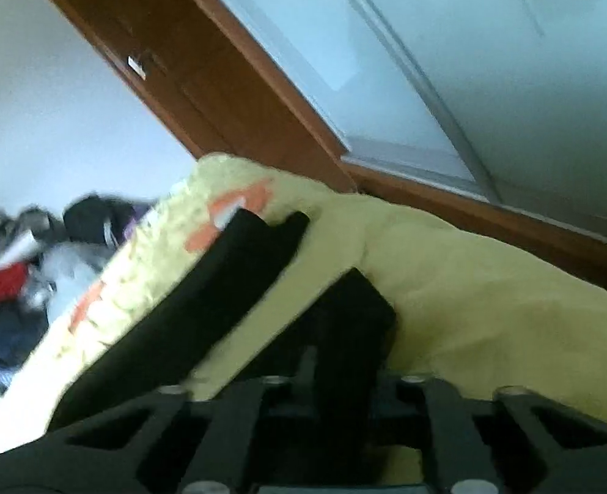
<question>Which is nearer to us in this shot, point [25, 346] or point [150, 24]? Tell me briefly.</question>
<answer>Point [25, 346] is in front.</answer>
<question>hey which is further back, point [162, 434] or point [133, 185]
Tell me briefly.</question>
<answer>I'd go with point [133, 185].</answer>
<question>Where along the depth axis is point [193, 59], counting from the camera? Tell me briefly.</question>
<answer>Point [193, 59] sits about 202 cm away.</answer>
